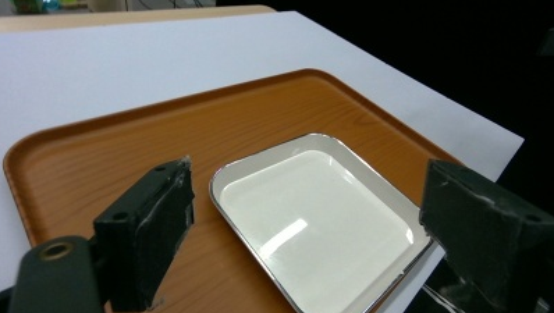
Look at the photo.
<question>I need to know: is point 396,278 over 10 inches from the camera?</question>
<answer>no</answer>
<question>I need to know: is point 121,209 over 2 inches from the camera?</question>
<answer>yes</answer>
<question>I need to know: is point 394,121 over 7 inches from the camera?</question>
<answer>yes</answer>
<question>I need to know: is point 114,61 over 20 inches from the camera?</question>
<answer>no</answer>
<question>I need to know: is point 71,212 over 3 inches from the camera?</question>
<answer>yes</answer>
